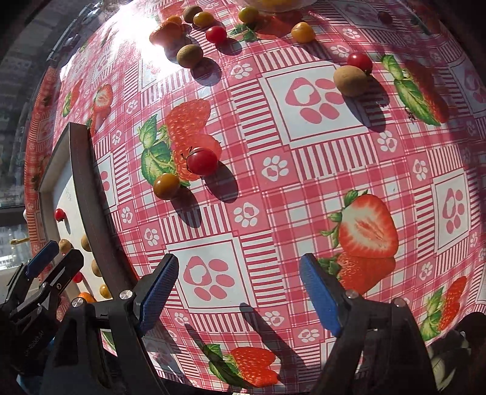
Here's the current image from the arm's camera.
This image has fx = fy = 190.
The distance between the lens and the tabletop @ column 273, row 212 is 13cm.
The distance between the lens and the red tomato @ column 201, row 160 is 13cm.
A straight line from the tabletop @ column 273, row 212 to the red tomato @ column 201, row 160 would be 6cm long.
